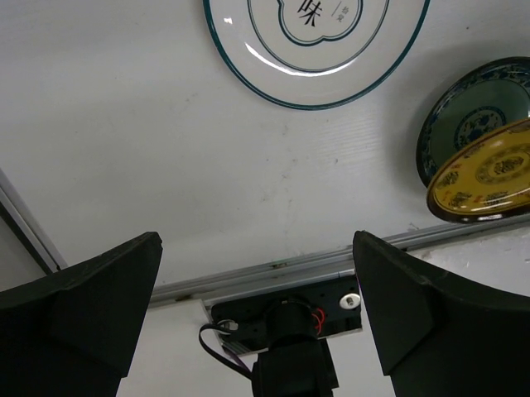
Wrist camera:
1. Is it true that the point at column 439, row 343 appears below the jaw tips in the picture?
Yes.
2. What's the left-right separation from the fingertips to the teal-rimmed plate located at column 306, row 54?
The side offset from the fingertips to the teal-rimmed plate located at column 306, row 54 works out to 41 millimetres right.
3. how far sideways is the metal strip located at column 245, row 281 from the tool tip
Relative to the jaws, the side-to-side position of the metal strip located at column 245, row 281 is 22 millimetres left.
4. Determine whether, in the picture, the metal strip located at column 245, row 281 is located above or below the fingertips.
The metal strip located at column 245, row 281 appears below the fingertips in the picture.
